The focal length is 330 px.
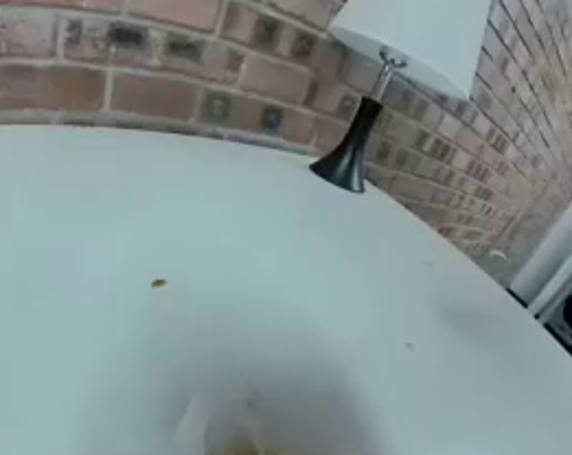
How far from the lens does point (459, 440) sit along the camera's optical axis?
16.6 centimetres

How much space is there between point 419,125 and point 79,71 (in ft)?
2.328

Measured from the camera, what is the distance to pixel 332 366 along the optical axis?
0.587 feet

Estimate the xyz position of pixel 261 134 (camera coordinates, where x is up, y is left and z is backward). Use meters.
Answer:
(0.156, 0.038, -0.566)

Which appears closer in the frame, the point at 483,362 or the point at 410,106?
the point at 483,362

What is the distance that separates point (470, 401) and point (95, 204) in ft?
1.029

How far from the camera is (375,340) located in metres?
0.218

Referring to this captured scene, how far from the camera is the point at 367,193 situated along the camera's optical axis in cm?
57.1

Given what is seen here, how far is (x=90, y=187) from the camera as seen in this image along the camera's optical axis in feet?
0.841

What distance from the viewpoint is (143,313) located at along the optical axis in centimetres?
15.8

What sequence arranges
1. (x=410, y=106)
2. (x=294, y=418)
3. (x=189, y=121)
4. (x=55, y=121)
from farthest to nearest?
(x=410, y=106) → (x=189, y=121) → (x=55, y=121) → (x=294, y=418)

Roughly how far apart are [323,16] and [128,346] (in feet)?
1.819

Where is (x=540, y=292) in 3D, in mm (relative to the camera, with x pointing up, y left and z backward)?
(-453, -2343, -2716)

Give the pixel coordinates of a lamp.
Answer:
(410, 20)

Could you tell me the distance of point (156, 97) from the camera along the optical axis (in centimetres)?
43.1

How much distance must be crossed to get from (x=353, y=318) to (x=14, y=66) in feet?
1.439

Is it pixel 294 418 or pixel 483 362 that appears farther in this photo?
pixel 483 362

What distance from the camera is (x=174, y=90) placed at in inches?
17.37
